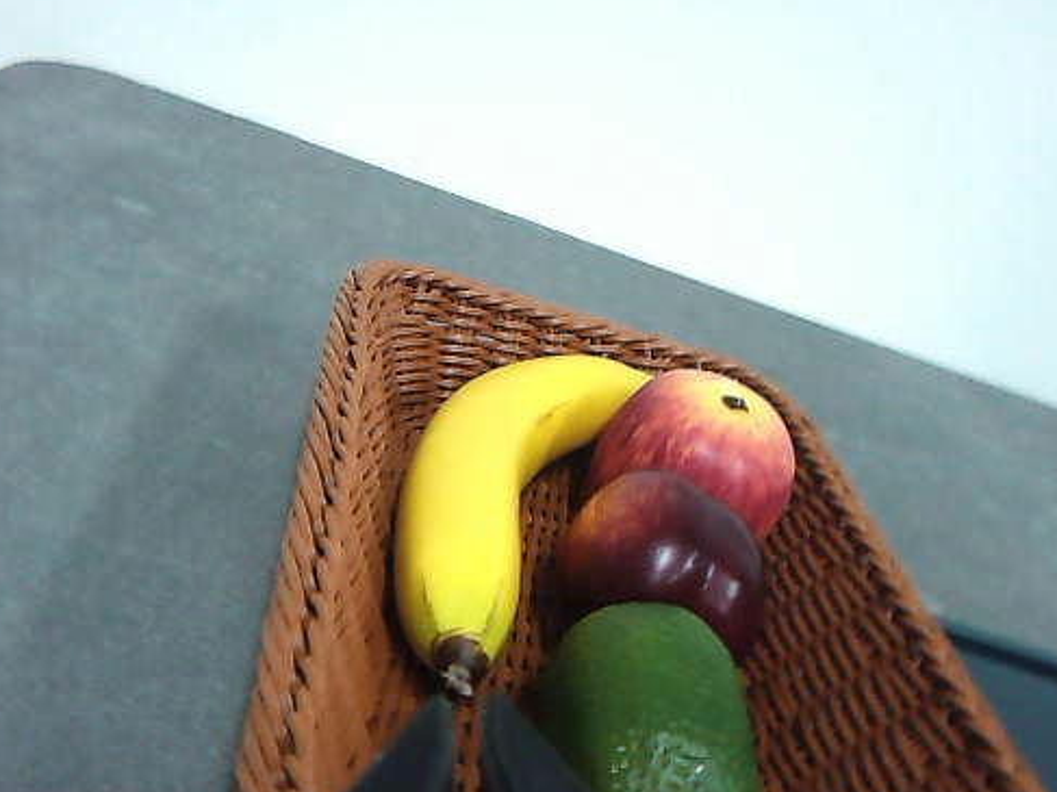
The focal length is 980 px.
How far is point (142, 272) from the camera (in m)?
0.444
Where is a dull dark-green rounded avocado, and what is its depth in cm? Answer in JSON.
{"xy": [658, 743], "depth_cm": 22.1}
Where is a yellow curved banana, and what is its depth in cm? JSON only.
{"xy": [474, 497], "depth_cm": 29.2}
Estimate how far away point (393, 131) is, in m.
0.667
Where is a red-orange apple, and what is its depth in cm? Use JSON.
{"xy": [706, 441], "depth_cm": 33.1}
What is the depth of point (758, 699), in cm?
33.0
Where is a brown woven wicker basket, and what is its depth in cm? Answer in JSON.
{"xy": [317, 534], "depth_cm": 23.7}
